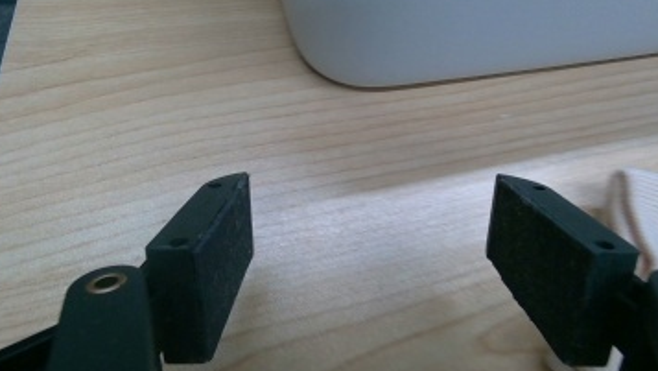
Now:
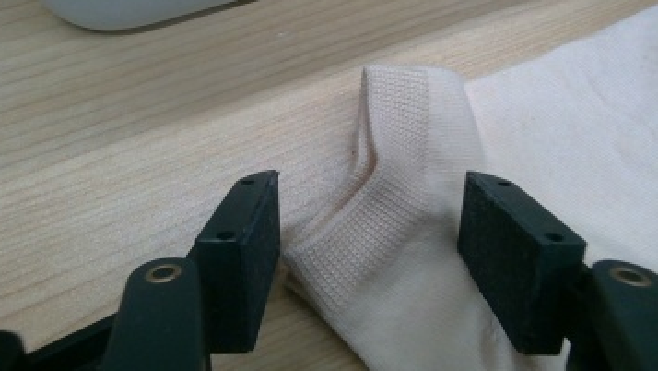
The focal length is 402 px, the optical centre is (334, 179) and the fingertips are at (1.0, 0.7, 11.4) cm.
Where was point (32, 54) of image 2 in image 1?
[284, 95]
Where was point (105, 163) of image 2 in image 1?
[360, 209]
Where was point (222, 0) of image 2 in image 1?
[455, 75]
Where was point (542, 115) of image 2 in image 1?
out of view
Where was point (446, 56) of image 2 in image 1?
out of view
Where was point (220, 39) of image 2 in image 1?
[449, 110]
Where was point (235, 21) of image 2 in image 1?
[460, 95]
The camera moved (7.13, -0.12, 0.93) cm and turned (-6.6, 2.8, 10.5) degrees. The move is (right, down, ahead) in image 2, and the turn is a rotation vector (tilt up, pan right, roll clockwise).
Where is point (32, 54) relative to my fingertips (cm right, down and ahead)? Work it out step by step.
In image 1: (284, 95)
Lens distortion: small
Corrected for the turn = (284, 95) rotated by (6.6, -2.8, -10.5) degrees = (243, 58)
Shift in x = 243 - 32 = 211 px
Pixels from centre = 243 - 334 = -91 px
Depth = (focal length * move right - pixels from centre * move ahead) / shift = (402 * 7.13 - (-91) * 0.93) / 211 = (2866.26 - (-84.63)) / 211 = 2950.89 / 211 = 14.0 cm
Right of the camera ≈ -10.7 cm
Down from the camera ≈ -4.4 cm
From the fingertips = (right, down, depth) - fingertips = (-10.7, -4.4, 14.0) - (1.0, 0.7, 11.4) = (-11.7, -5.1, 2.6) cm
Between the fingers? no
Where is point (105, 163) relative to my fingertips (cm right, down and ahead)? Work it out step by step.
In image 1: (360, 209)
Lens distortion: small
Corrected for the turn = (360, 209) rotated by (6.6, -2.8, -10.5) degrees = (341, 159)
Shift in x = 341 - 105 = 236 px
Pixels from centre = 341 - 334 = 7 px
Depth = (focal length * move right - pixels from centre * move ahead) / shift = (402 * 7.13 - 7 * 0.93) / 236 = (2866.26 - 6.51) / 236 = 2859.75 / 236 = 12.1 cm
Right of the camera = (x - centre x) * depth / focal length = (105 - 334) * 12.1 / 402 = -6.9 cm
Down from the camera = (y - centre y) * depth / focal length = (163 - 179) * 12.1 / 402 = -0.5 cm
From the fingertips = (right, down, depth) - fingertips = (-6.9, -0.5, 12.1) - (1.0, 0.7, 11.4) = (-7.9, -1.2, 0.7) cm
Between the fingers? no
